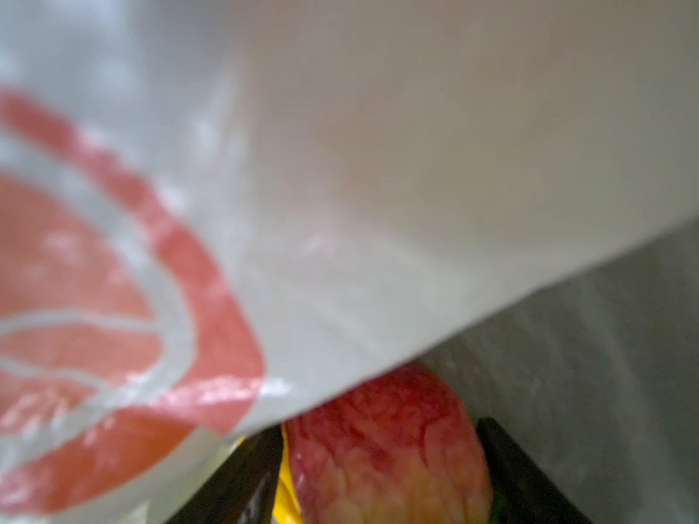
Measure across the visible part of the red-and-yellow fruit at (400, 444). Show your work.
Physical size ≈ 5.1 cm
Edges: (288, 444), (480, 444)
Apparent size = 480 - 288 = 192 px
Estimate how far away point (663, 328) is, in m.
0.077
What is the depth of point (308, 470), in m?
0.071
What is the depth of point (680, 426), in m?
0.075
